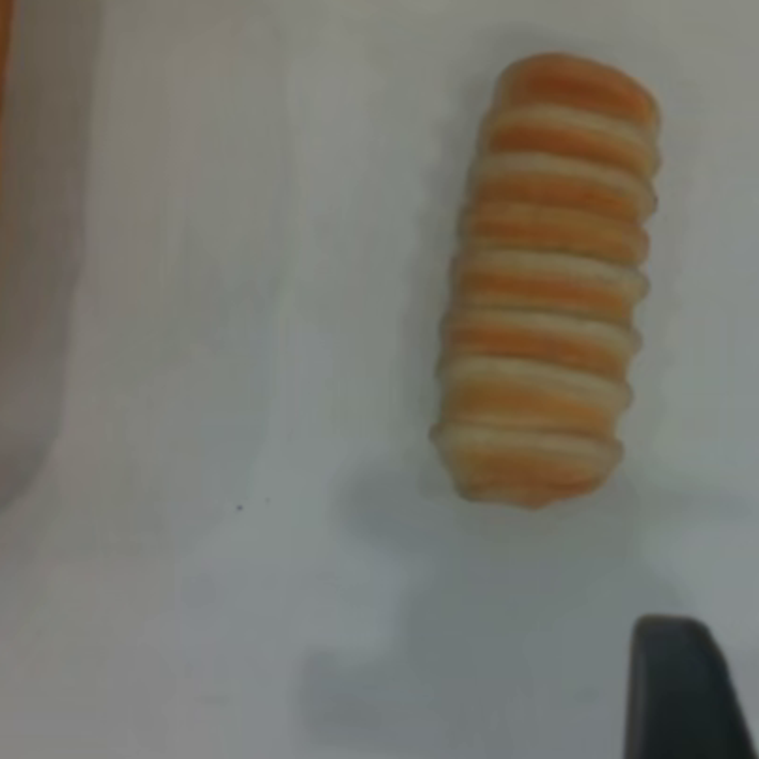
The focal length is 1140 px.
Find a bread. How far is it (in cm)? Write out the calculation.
Position in the image: (540, 340)
Opposite edges: (518, 503), (580, 58)
Apparent size = sqrt((580 - 518)**2 + (503 - 58)**2) = 449 px
Actual size ~ 14.3 cm
Depth = focal length * actual size / apparent size = 1140 * 14.3 / 449 = 36.3 cm
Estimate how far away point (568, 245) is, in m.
0.352
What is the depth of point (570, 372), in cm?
34.7
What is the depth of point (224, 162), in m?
0.383
